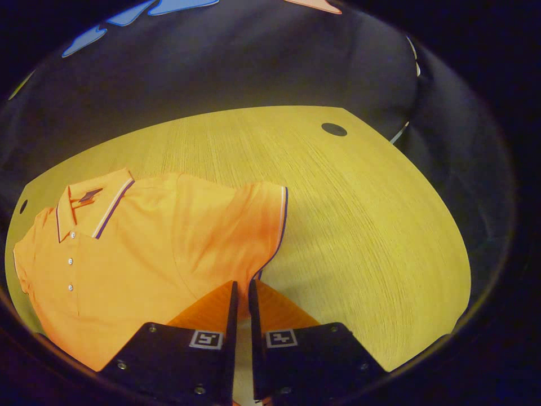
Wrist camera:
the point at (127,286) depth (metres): 0.115
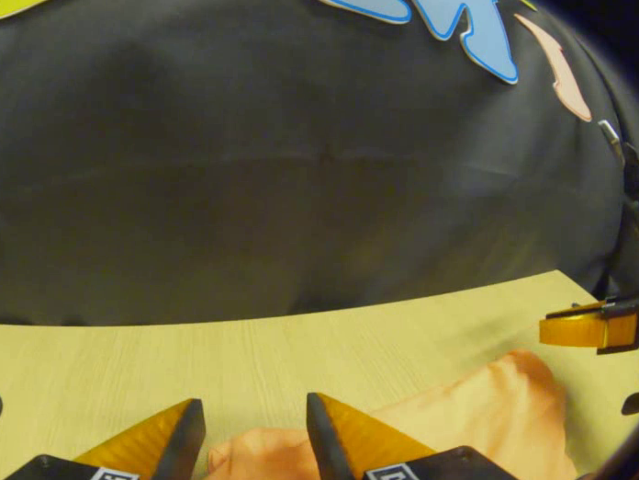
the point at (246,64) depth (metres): 0.189
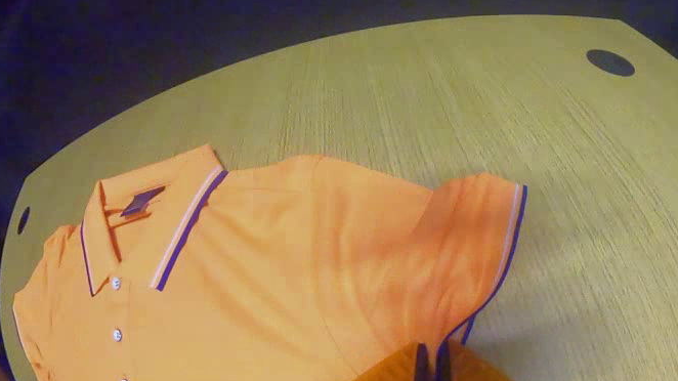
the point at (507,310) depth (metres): 0.126
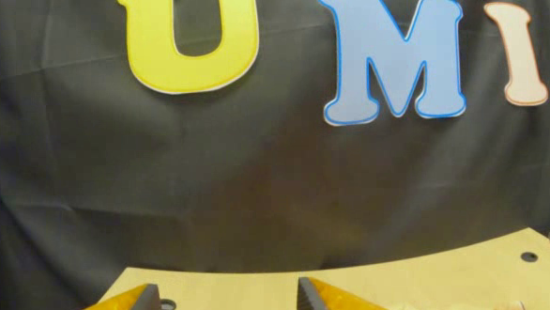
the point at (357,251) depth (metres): 0.658
